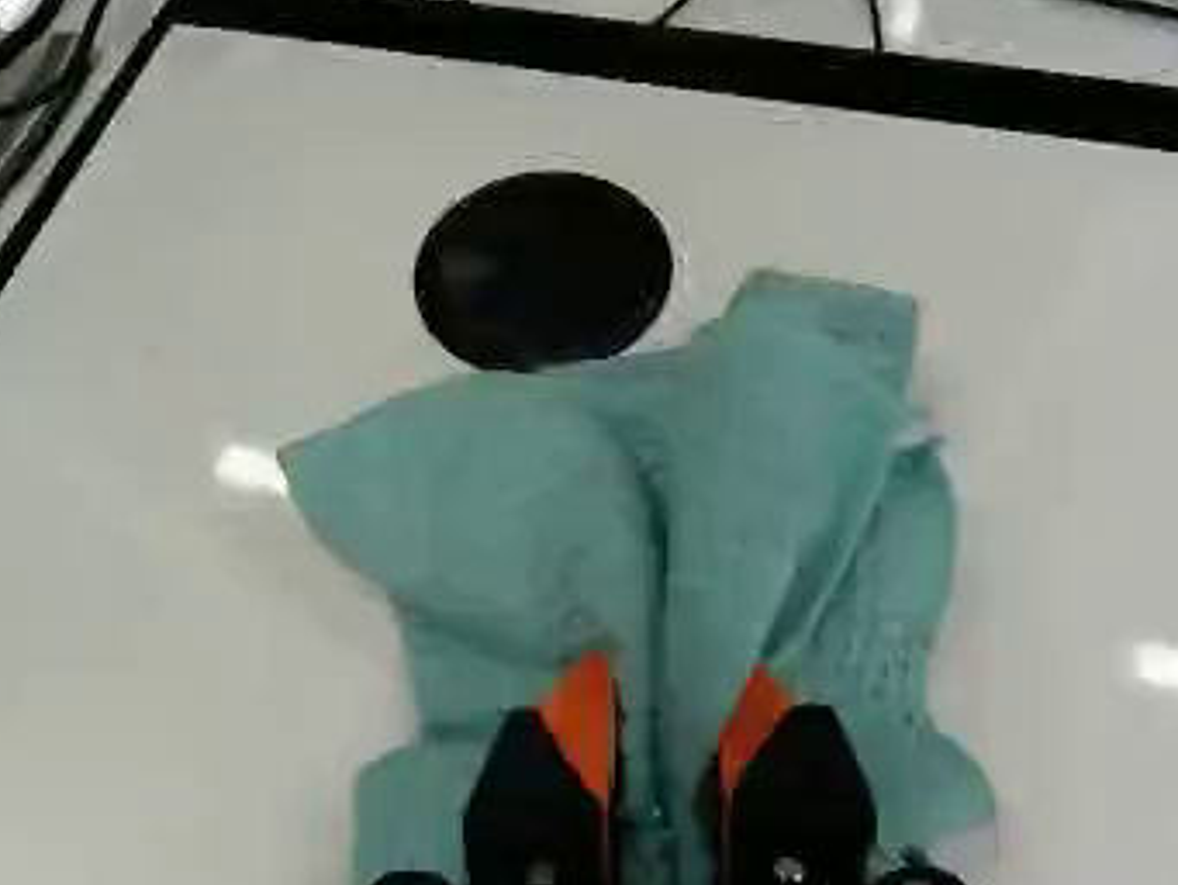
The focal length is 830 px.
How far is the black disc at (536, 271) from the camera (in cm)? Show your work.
Actual size: about 8.8 cm
Edge pixels: (416, 271), (671, 271)
Size in the image = 671 - 416 = 255 px
Depth = focal length * actual size / size in the image = 830 * 8.8 / 255 = 28.6 cm
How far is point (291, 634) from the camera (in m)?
0.233
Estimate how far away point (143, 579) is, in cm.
24.1
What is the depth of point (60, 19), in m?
0.391
